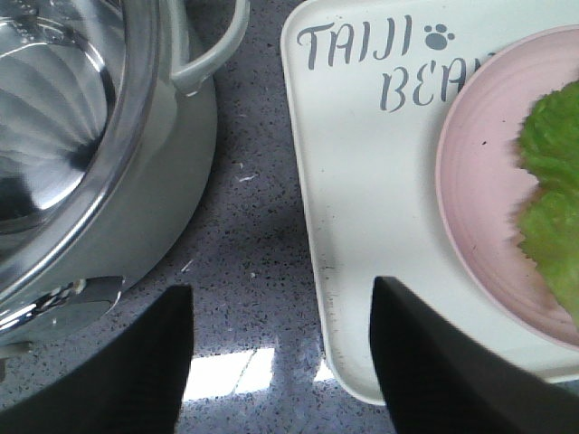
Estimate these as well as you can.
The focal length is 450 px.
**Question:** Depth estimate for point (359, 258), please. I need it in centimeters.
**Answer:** approximately 29.2 cm

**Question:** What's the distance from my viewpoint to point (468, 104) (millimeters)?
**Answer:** approximately 303 mm

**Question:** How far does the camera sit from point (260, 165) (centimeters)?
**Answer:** approximately 30.8 cm

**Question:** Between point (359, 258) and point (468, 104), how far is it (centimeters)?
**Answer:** approximately 12.7 cm

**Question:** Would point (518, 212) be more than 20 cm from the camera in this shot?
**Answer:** yep

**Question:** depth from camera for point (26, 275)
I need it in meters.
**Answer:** approximately 0.167 m

